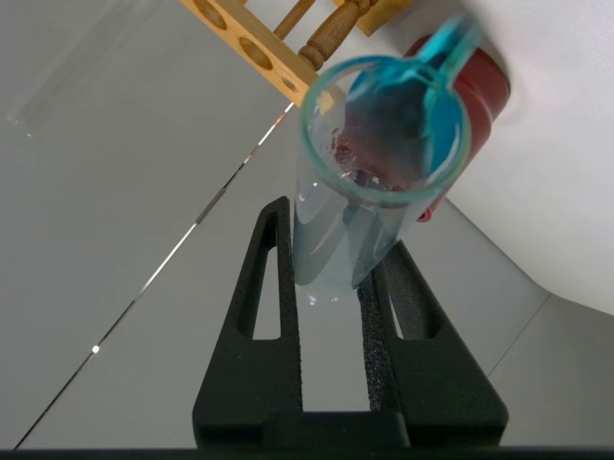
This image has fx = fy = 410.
front-most of point <16, 29>, point <434, 350>: point <434, 350>
distance from point <16, 29> to point <115, 94>: 0.097 meters
distance camera to point <155, 322>: 0.428 meters
camera-to-point <78, 184> distance: 0.387 meters
direct distance point <434, 350>–point <155, 322>: 0.401 meters
